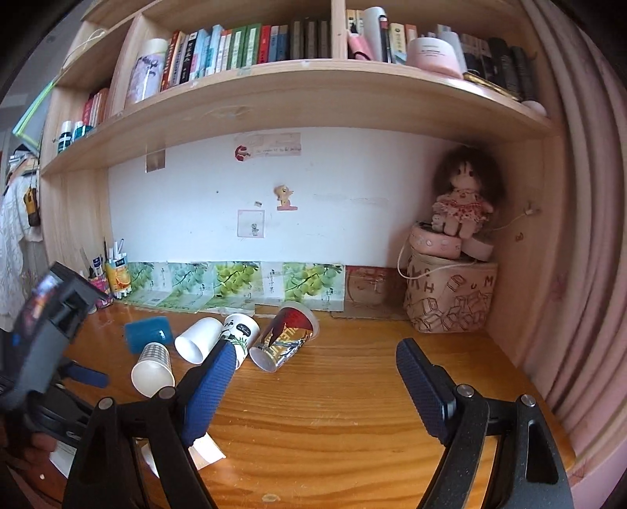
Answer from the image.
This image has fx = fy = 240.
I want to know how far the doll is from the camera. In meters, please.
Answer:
0.429 m
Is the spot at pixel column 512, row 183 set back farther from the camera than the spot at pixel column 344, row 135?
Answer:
no
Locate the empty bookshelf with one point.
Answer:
no empty bookshelf in view
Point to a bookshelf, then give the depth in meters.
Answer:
column 297, row 85, 0.258 m
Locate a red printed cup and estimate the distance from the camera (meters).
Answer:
column 284, row 336, 0.388 m
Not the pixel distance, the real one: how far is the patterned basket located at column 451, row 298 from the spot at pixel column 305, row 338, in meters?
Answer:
0.316 m
